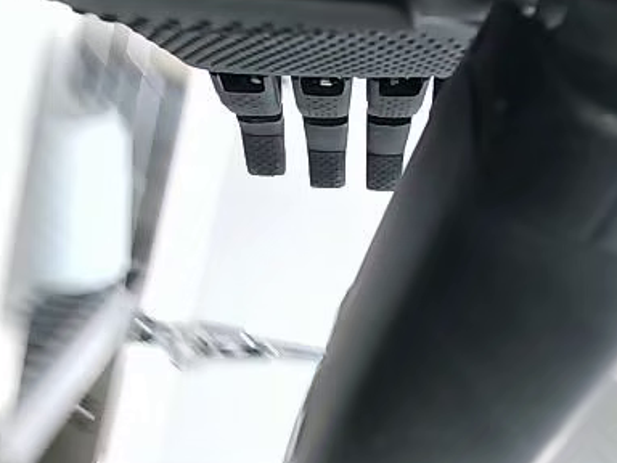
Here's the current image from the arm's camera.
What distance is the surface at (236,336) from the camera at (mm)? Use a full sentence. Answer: Relative to the camera, the surface at (236,336) sits at a depth of 582 mm.
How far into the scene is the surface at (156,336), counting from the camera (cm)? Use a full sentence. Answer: The range from the camera to the surface at (156,336) is 57.3 cm.
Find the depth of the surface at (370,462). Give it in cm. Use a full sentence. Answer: The distance from the camera to the surface at (370,462) is 6.3 cm.
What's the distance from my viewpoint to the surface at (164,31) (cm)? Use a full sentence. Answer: The depth of the surface at (164,31) is 7.3 cm.
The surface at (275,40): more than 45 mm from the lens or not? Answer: Yep
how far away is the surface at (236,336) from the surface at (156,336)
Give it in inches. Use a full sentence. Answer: Taking depth into account, the surface at (156,336) and the surface at (236,336) are 3.5 in apart.
